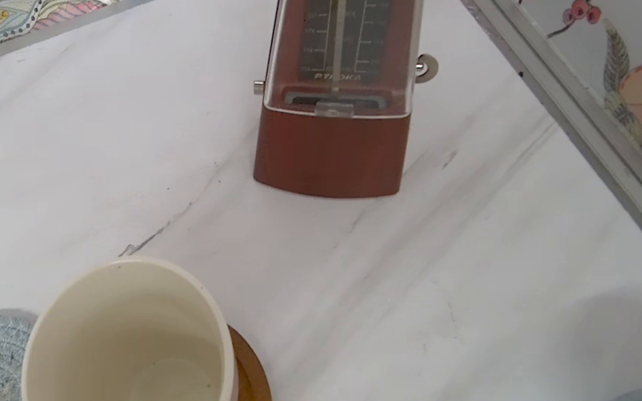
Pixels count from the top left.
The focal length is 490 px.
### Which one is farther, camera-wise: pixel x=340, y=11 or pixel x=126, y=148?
pixel x=126, y=148

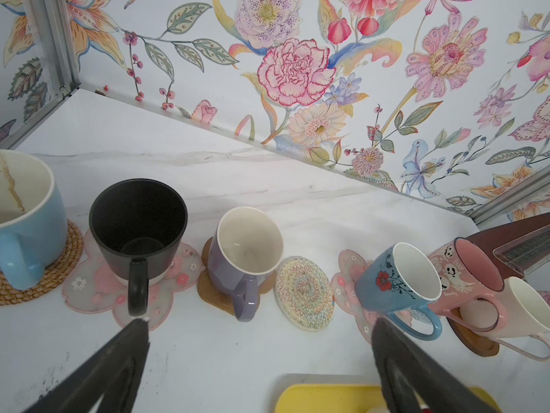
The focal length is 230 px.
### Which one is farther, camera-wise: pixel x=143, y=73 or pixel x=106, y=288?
pixel x=143, y=73

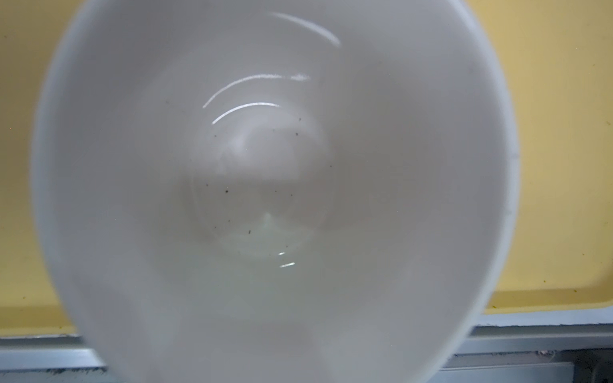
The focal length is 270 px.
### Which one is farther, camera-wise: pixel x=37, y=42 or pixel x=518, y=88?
pixel x=518, y=88

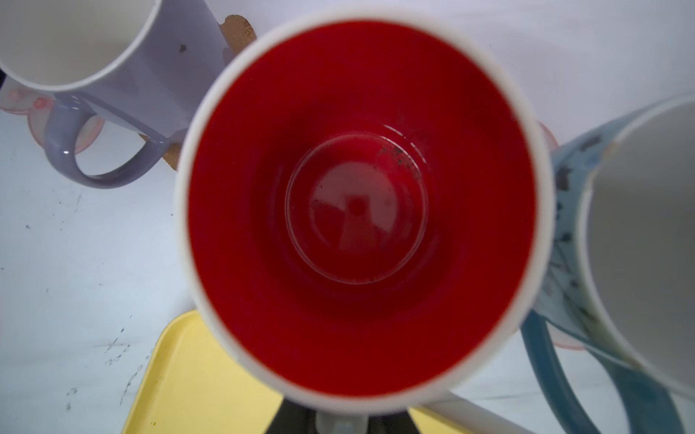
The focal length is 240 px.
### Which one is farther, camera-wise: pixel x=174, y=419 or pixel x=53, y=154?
pixel x=174, y=419

